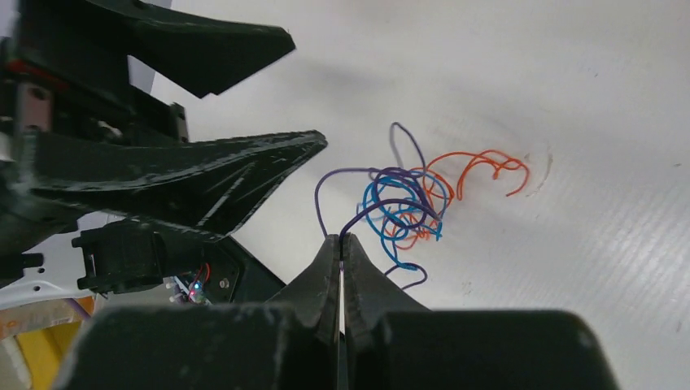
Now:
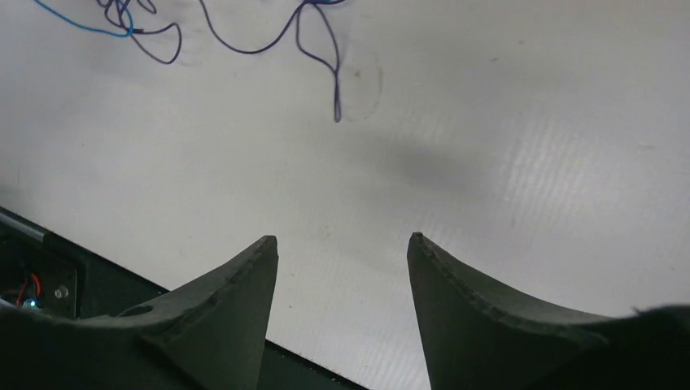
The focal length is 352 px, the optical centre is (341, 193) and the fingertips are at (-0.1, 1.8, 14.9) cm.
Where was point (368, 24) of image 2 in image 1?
[545, 117]
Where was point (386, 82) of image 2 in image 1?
[553, 166]
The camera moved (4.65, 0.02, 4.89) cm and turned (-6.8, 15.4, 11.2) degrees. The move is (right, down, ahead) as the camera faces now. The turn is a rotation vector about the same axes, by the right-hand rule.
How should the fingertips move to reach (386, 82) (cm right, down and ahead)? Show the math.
In image 1: (553, 166)
Lens distortion: too large to triangulate
Depth by eye ≈ 23.4 cm
Right of the camera = (x - centre x) * depth / focal length = (386 - 341) * 23.4 / 352 = 3.0 cm
Down from the camera = (y - centre y) * depth / focal length = (82 - 193) * 23.4 / 352 = -7.4 cm
From the fingertips = (right, down, depth) - fingertips = (3.0, -7.4, 23.4) - (-0.1, 1.8, 14.9) = (3.1, -9.2, 8.5) cm
Is that point where the fingertips would close? no
